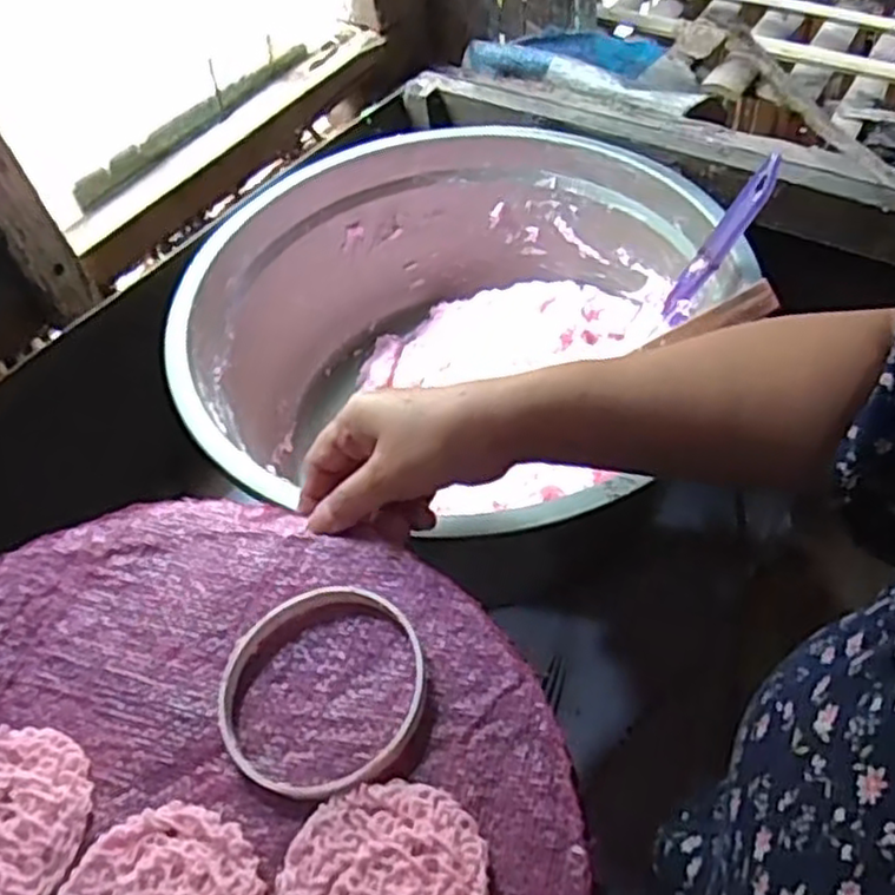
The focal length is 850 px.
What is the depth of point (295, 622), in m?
0.37
